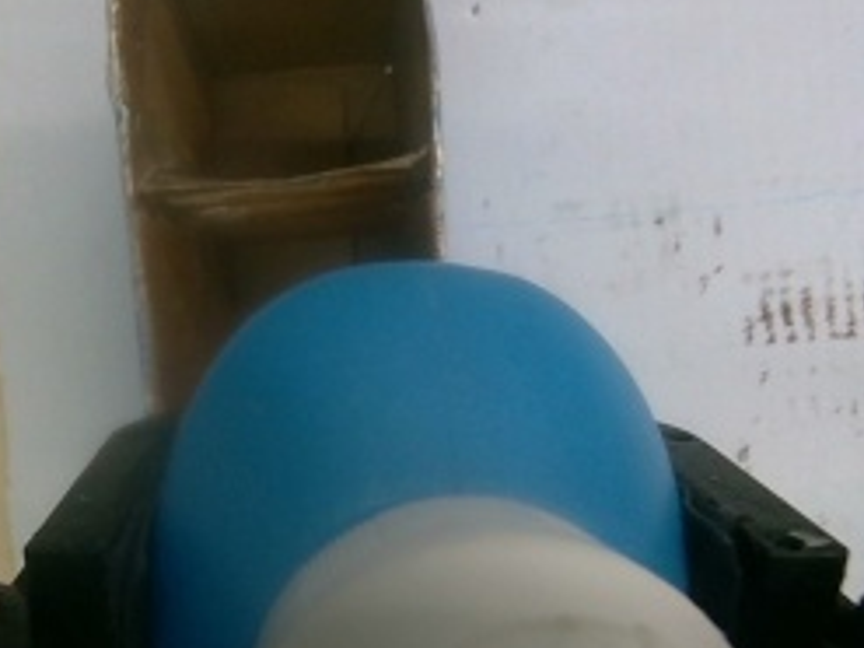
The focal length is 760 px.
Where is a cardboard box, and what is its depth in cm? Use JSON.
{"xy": [274, 82], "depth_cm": 40.5}
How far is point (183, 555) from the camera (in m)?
0.08
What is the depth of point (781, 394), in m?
0.42
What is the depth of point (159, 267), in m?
0.27
